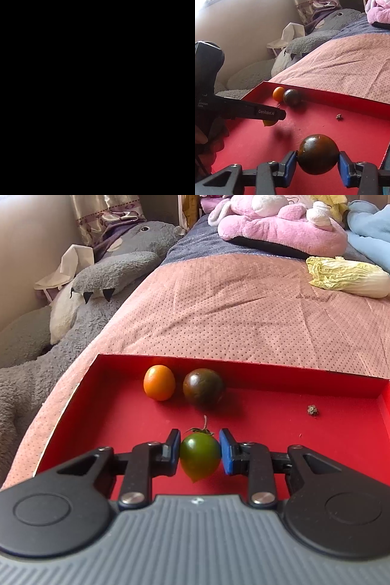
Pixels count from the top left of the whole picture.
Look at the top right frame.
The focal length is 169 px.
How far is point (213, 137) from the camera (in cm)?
19.0
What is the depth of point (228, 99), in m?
0.169
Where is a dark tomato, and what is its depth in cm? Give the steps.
Location: (318, 154)
Edge pixels: (308, 136), (326, 172)
Size in pixels = √((326 − 308)² + (172 − 136)²) = 40 px
Physical size ≈ 3.2 cm
Distance from the camera = focal length × physical size / size in pixels = 169 × 3.2 / 40 = 13.5 cm
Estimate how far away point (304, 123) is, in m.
0.308
